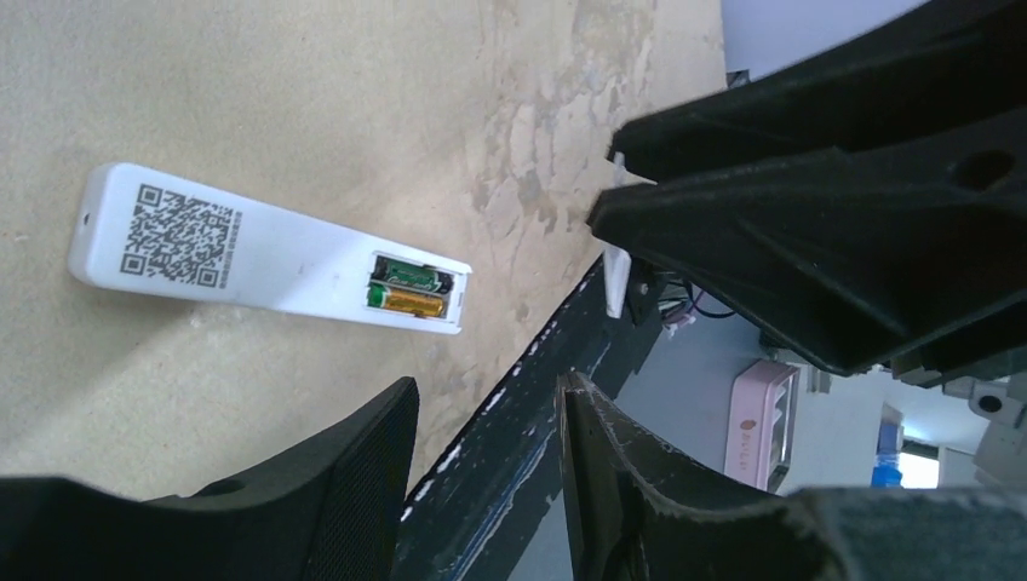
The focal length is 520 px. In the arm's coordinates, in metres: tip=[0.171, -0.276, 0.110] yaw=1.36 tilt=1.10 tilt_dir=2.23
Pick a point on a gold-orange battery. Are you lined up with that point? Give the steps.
Gold-orange battery: pixel (390, 299)
Going straight down, the gripper lands at: (301, 339)
Offset right in the picture ≈ 0.028 m
Offset up in the picture ≈ 0.015 m
Picture right, in the arm's axes = (cos(yaw), sin(yaw)) = (cos(1.36), sin(1.36)) = (0.209, 0.978)
Picture up, in the arm's axes = (-sin(yaw), cos(yaw)) = (-0.978, 0.209)
Move = offset right × picture right + offset up × picture up = 0.028 × (0.209, 0.978) + 0.015 × (-0.978, 0.209) = (-0.009, 0.031) m
New position = tip + move = (0.171, -0.276) + (-0.009, 0.031) = (0.162, -0.245) m
Distance to move = √((-0.009)² + 0.031²) = 0.032 m
Lined up (within 0.02 m)? 0.032 ≥ 0.02, so no
